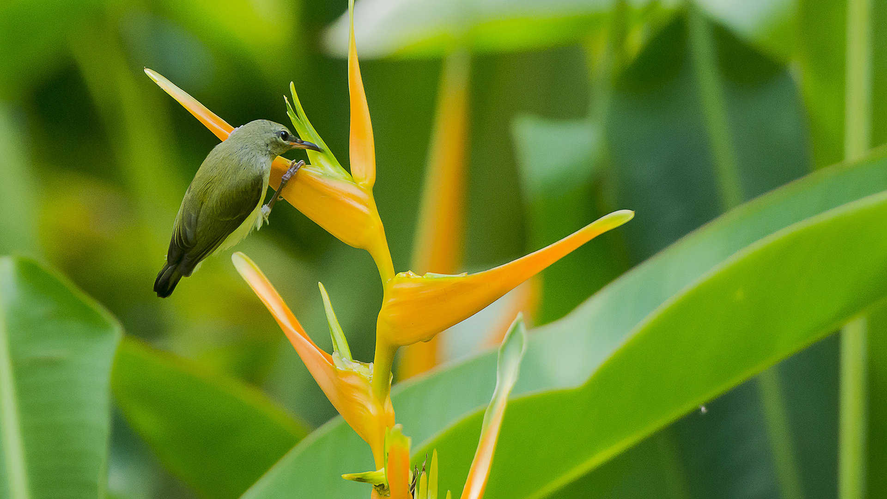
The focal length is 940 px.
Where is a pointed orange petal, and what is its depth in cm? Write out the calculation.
Position in the image: (469, 291)
Edge pixels: (377, 327), (632, 215)
Apparent size = √((632 − 377)² + (327 − 215)²) = 279 px
True size ≈ 10.5 cm
Depth = focal length × true size / apparent size = 940 × 10.5 / 279 = 35.4 cm
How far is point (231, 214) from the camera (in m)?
0.416
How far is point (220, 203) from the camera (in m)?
0.414
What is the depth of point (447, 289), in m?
0.354
